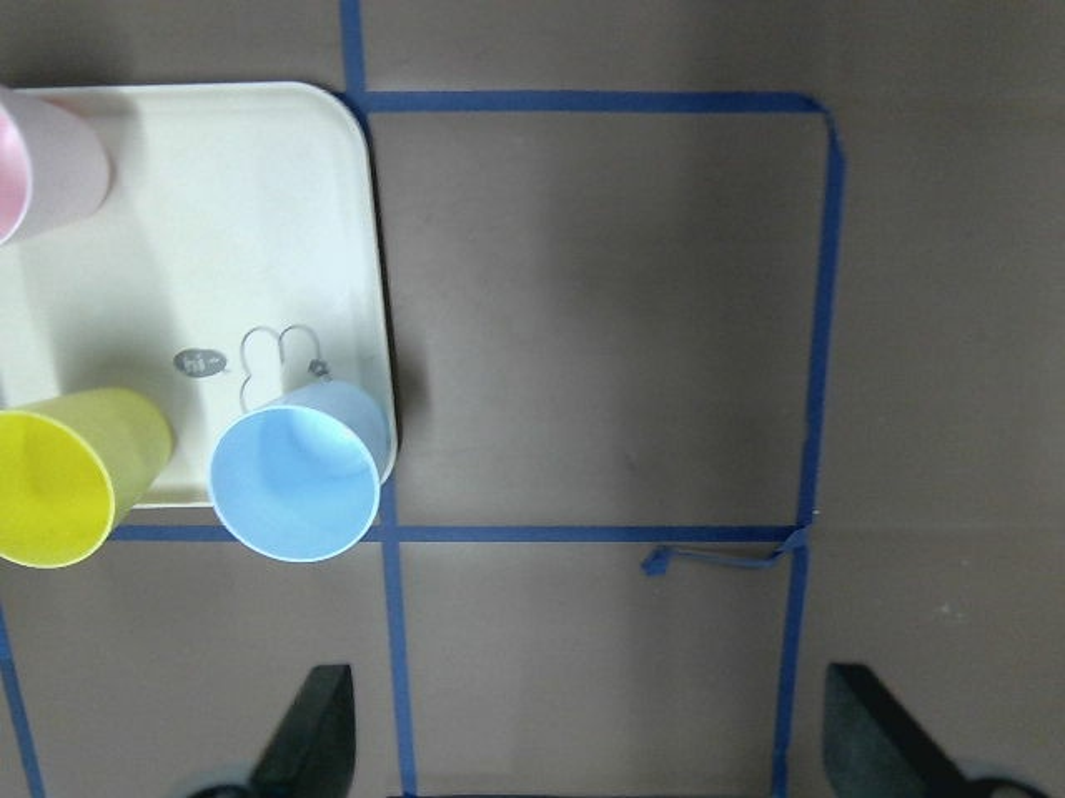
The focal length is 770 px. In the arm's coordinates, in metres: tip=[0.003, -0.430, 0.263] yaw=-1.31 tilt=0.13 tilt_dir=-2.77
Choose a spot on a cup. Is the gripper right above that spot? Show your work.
Cup: at (60, 466)
Going straight down, the gripper lands at: (555, 389)
Offset right in the picture ≈ -0.258 m
Offset up in the picture ≈ -0.028 m
Picture right, in the arm's axes = (cos(yaw), sin(yaw)) = (cos(-1.31), sin(-1.31)) = (0.258, -0.966)
Picture up, in the arm's axes = (-sin(yaw), cos(yaw)) = (0.966, 0.258)
Move = offset right × picture right + offset up × picture up = -0.258 × (0.258, -0.966) + (-0.028) × (0.966, 0.258) = (-0.094, 0.242) m
Goal = tip + move = (0.003, -0.430) + (-0.094, 0.242) = (-0.091, -0.188) m
Distance to move = √((-0.094)² + 0.242²) = 0.260 m
Lined up (within 0.02 m)? 0.260 ≥ 0.02, so no
